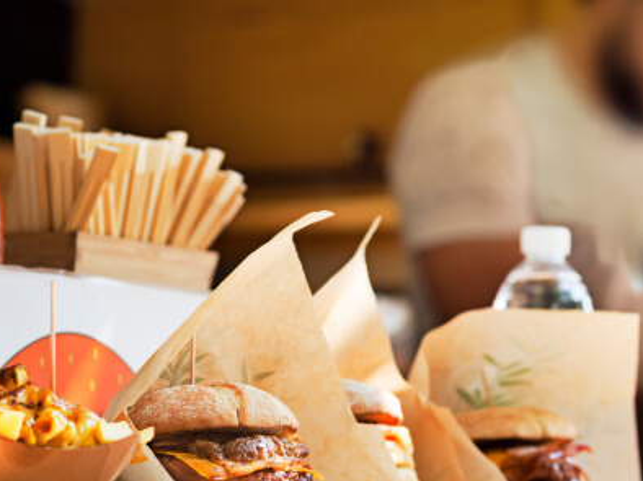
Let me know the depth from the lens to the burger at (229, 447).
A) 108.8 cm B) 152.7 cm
A
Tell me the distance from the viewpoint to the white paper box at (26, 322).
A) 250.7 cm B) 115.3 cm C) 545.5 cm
B
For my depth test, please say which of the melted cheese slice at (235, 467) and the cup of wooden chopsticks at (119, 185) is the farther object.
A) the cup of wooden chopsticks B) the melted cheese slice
A
